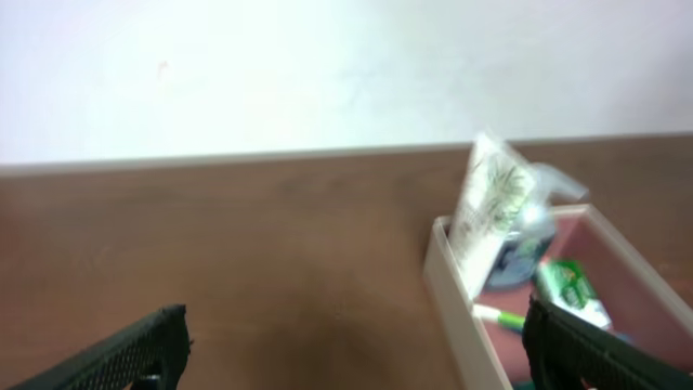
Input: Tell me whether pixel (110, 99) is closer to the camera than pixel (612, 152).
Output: yes
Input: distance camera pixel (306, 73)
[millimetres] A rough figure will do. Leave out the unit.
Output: 549
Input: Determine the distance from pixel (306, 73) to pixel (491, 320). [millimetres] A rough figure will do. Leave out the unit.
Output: 430
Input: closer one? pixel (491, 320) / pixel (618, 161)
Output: pixel (491, 320)
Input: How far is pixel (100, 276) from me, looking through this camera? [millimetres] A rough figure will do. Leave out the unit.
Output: 439
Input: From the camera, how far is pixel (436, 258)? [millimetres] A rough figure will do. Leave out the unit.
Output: 394
